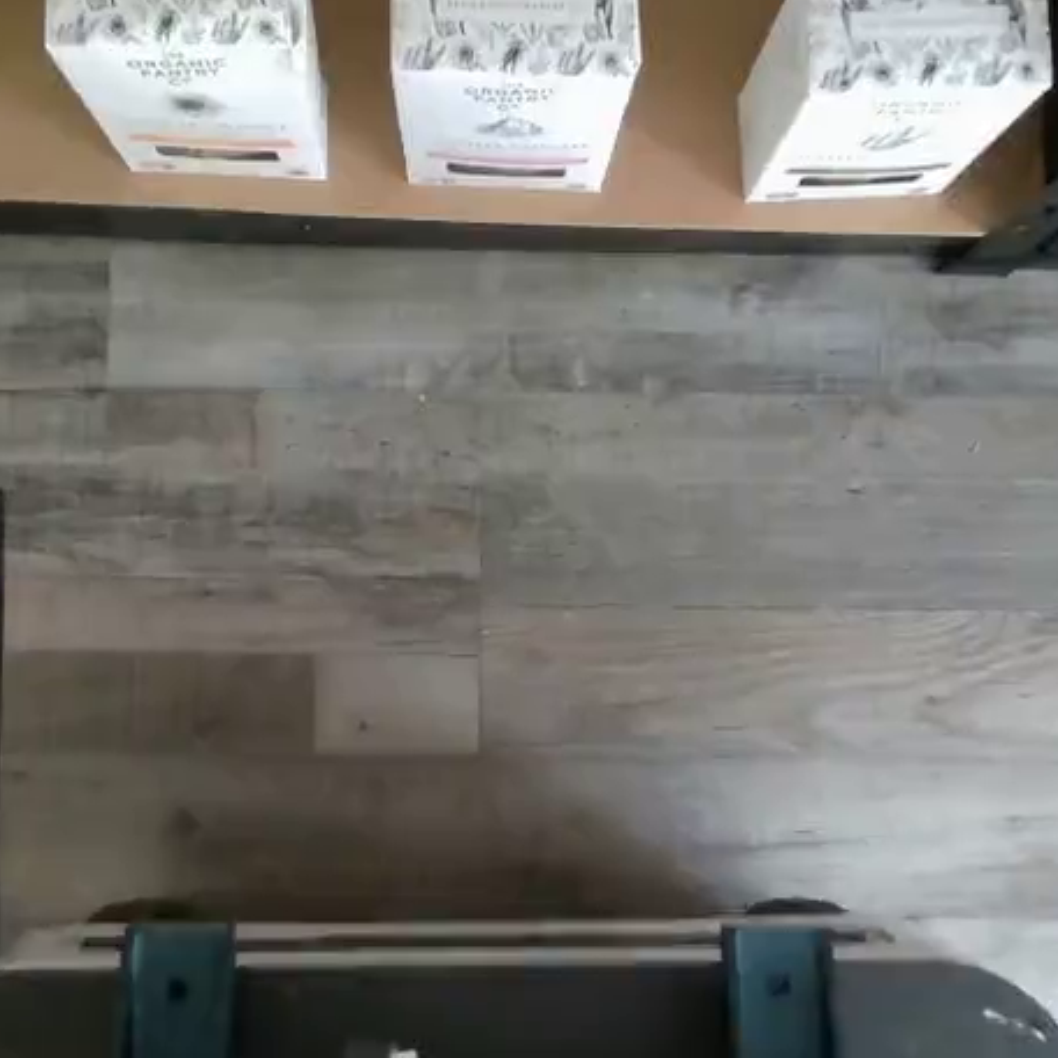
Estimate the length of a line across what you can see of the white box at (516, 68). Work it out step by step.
Actual size ≈ 11.9 cm
Endpoints: (393, 68), (636, 68)
Apparent size = 636 − 393 = 243 px
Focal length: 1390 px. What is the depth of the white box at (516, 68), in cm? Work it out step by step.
Distance = focal length × actual size / apparent size = 1390 × 11.9 / 243 = 68.1 cm
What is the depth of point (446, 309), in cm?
93.1
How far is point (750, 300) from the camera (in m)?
0.938
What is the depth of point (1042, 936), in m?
0.908
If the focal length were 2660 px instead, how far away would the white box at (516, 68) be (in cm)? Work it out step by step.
Distance = focal length × actual size / apparent size = 2660 × 11.9 / 243 = 130.3 cm
